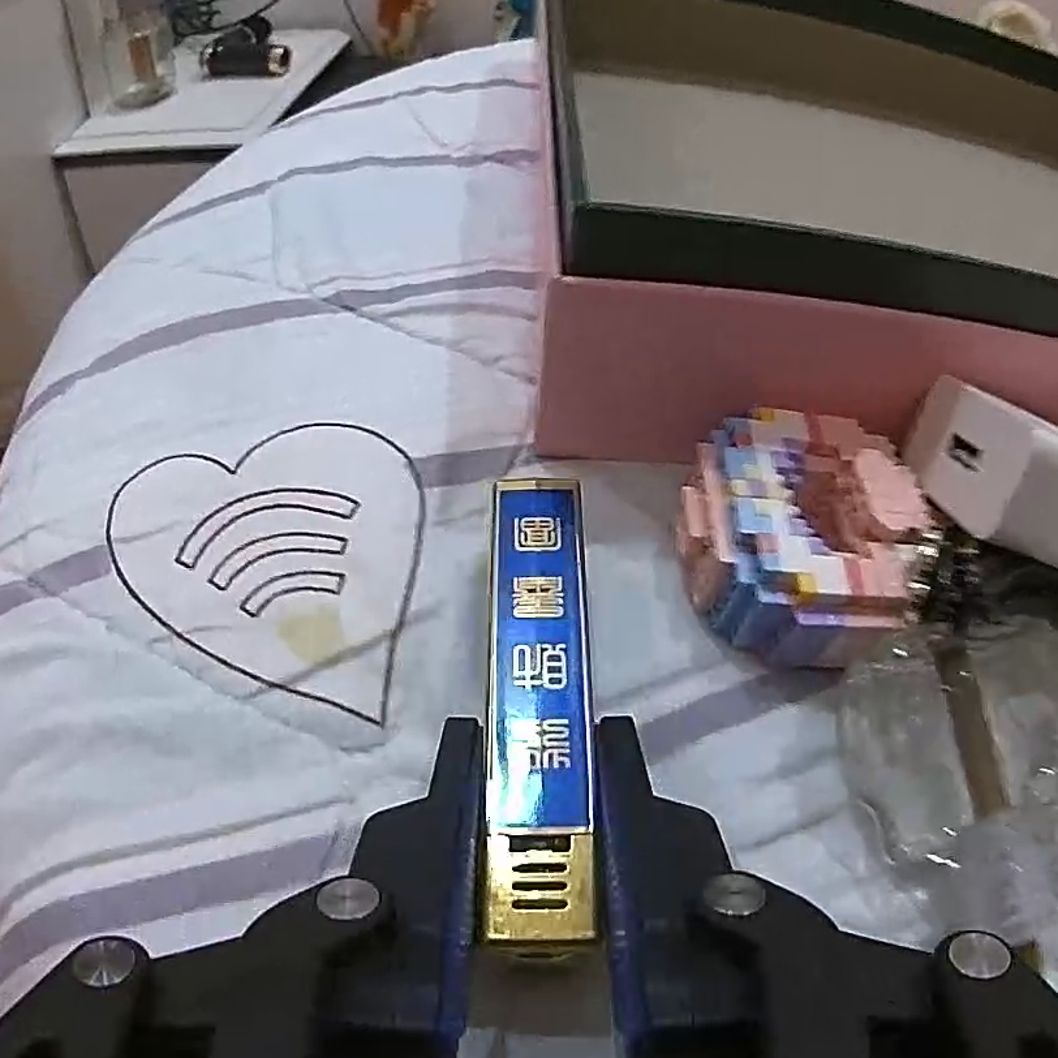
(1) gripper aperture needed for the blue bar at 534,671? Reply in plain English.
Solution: The physical width of the blue bar at 534,671 comes out to 0.6 inches.
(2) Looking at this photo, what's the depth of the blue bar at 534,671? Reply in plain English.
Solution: The blue bar at 534,671 is at a depth of 4.7 inches.
